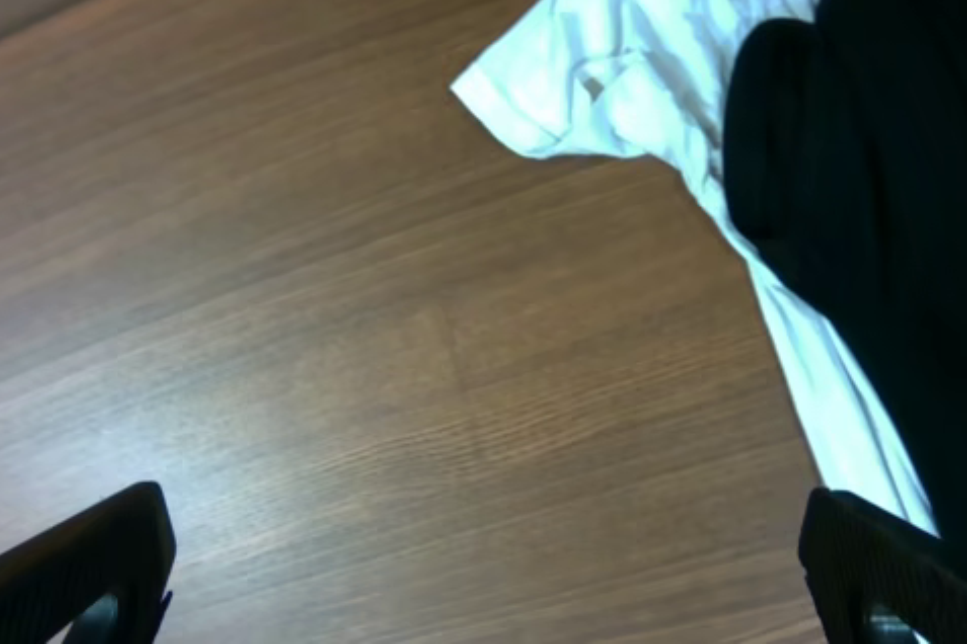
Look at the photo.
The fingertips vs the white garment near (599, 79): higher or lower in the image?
lower
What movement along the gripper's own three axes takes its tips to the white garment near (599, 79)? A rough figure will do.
right: 0.05m, up: 0.02m, forward: 0.31m
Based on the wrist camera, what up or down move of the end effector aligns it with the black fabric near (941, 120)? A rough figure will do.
up: 0.01m
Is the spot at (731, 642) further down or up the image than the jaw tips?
down
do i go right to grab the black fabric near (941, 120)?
yes
